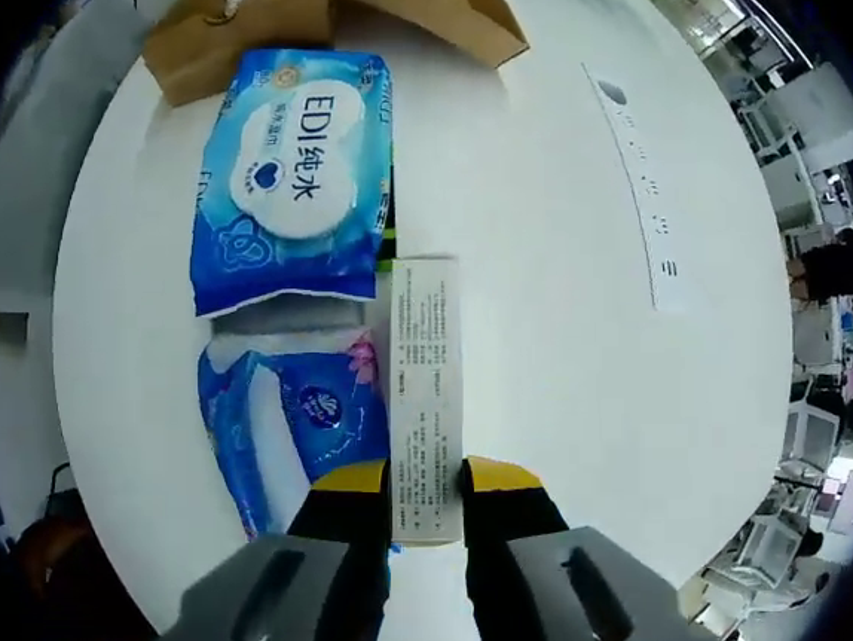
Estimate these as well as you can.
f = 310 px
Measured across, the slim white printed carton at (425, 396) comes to 0.03 metres.
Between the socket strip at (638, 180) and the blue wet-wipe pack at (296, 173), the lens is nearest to the blue wet-wipe pack.
